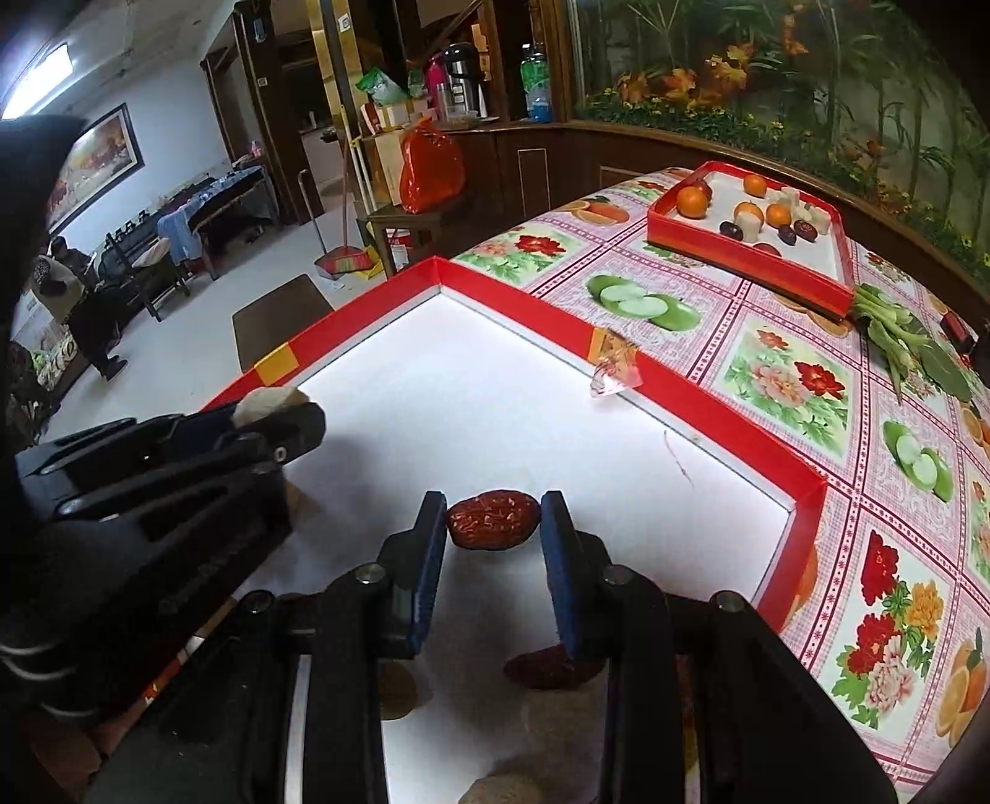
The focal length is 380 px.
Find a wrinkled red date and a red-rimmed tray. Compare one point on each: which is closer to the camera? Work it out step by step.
Wrinkled red date: at (493, 520), depth: about 11.0 cm
Red-rimmed tray: at (796, 280), depth: about 21.9 cm
Comparison: 11.0 < 21.9
Closer to the camera: wrinkled red date
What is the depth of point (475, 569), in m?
0.137
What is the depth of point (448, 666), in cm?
11.2
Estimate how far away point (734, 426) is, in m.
0.143
